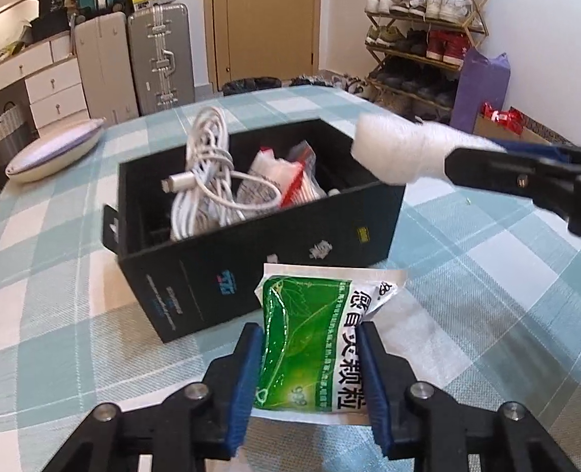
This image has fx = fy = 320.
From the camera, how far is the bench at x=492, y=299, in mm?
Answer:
202 mm
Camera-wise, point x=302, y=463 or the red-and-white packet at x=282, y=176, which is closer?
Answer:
point x=302, y=463
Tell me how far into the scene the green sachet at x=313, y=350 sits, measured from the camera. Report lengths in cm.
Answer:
11 cm
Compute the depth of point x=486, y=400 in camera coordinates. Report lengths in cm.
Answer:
14 cm
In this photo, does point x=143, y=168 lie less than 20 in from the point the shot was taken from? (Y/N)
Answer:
Y
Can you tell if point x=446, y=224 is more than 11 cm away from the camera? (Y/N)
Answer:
Y
